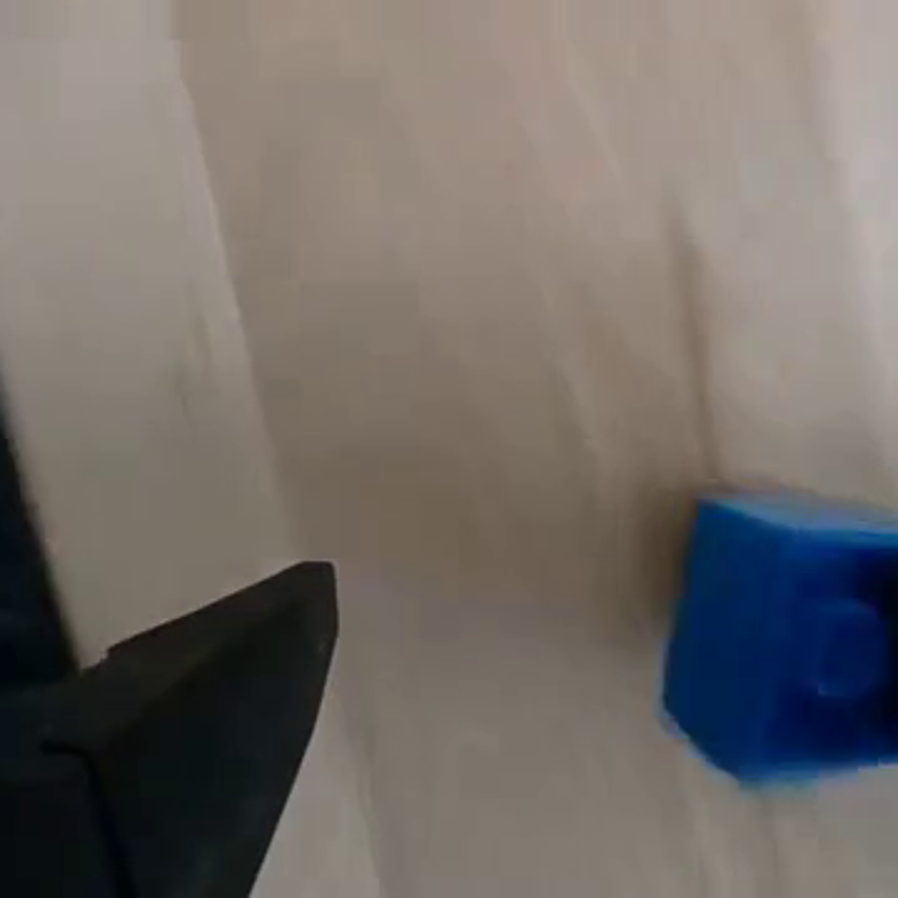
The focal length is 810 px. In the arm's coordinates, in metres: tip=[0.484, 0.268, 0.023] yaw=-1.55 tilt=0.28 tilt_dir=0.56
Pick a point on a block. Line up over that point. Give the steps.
Block: pixel (809, 622)
Where the gripper would land: (632, 554)
Error right in the picture ≈ 0.023 m
Error up in the picture ≈ -0.001 m
Picture right, in the arm's axes = (cos(yaw), sin(yaw)) = (cos(-1.55), sin(-1.55)) = (0.021, -1.000)
Picture up, in the arm's axes = (-sin(yaw), cos(yaw)) = (1.000, 0.021)
Move = error right × picture right + error up × picture up = 0.023 × (0.021, -1.000) + (-0.001) × (1.000, 0.021) = (-0.001, -0.023) m
Target = tip + move = (0.484, 0.268) + (-0.001, -0.023) = (0.483, 0.245) m
Length of the move = √((-0.001)² + (-0.023)²) = 0.023 m
Lined up before the move (within 0.02 m)? 0.023 ≥ 0.02, so no
